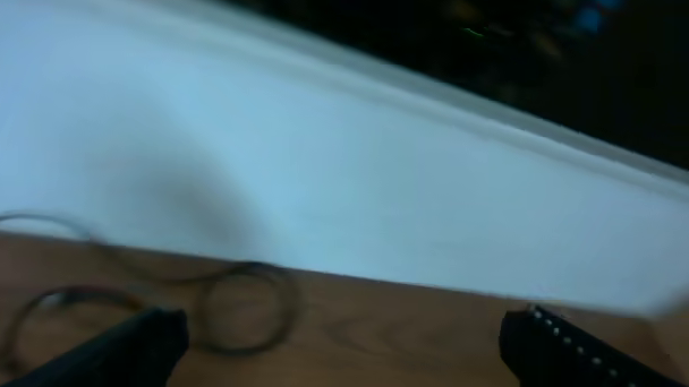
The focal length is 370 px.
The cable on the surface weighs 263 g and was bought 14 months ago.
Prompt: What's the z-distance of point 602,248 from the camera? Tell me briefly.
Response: I'd estimate 26.8 inches.

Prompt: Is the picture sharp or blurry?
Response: Blurry

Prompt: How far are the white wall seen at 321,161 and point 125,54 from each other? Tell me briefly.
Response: About 9.2 inches.

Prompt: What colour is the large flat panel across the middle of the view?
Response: Pale bluish white

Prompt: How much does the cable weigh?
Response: 263 g

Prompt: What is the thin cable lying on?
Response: The cable is lying on a brown wood-look surface.

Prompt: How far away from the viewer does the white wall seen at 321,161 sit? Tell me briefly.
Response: Roughly 18.3 inches.

